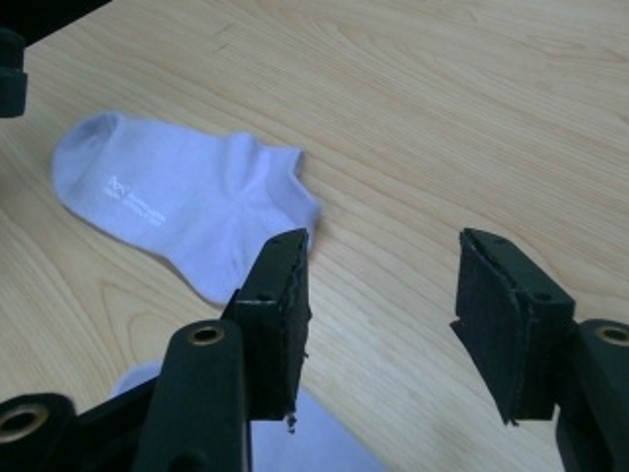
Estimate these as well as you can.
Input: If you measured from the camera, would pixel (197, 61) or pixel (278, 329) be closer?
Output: pixel (278, 329)
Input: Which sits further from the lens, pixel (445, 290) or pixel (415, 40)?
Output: pixel (415, 40)
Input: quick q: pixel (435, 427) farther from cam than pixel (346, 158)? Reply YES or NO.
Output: NO
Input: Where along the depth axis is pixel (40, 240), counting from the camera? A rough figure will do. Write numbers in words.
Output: nine inches
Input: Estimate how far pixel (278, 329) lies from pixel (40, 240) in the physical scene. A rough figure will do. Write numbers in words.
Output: nine inches
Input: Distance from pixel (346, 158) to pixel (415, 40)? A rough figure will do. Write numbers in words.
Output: five inches
